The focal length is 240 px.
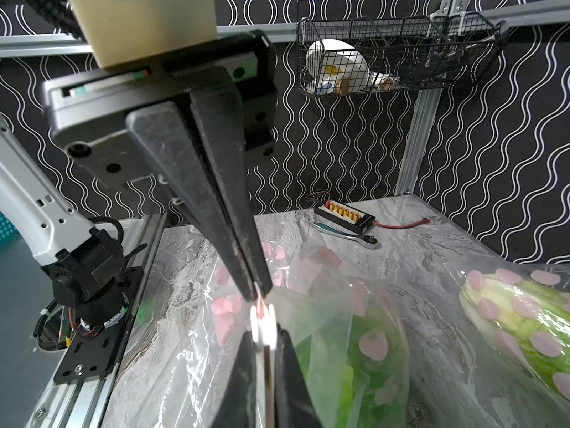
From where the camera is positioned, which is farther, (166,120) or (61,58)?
(61,58)

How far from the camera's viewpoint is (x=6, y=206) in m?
0.26

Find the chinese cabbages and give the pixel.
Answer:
(373, 355)

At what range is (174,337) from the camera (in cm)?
36.9

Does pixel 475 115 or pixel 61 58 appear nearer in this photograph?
pixel 61 58

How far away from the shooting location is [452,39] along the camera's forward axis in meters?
0.54

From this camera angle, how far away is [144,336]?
0.37 meters

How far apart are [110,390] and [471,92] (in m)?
0.85

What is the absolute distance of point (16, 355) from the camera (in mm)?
337

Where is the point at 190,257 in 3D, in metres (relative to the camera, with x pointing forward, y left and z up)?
(0.515, 0.211, -0.088)

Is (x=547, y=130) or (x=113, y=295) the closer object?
(x=113, y=295)

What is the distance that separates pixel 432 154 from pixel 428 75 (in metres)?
0.23

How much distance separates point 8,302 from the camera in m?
0.41

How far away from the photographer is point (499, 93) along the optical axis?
0.52m

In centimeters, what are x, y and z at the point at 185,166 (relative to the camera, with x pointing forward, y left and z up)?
(8.8, 3.8, 1.7)

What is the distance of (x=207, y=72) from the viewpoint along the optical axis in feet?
0.33

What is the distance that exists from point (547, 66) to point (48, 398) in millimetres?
904

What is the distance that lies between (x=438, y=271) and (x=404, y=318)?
0.473ft
